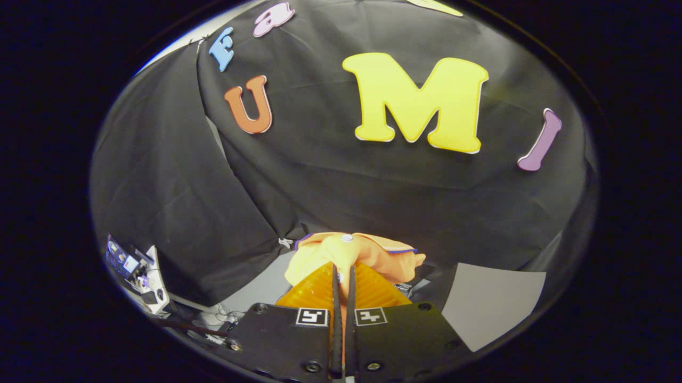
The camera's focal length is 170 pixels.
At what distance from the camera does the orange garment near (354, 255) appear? 5.4 inches
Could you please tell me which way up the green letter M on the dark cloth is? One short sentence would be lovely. The letter M is actually yellow rather than green, and it appears upright.
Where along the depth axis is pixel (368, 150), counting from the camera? 20.7 inches
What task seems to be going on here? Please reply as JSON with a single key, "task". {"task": "handling a piece of fabric with the gripper"}
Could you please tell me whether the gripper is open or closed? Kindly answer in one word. Closed
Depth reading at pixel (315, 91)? 16.1 inches
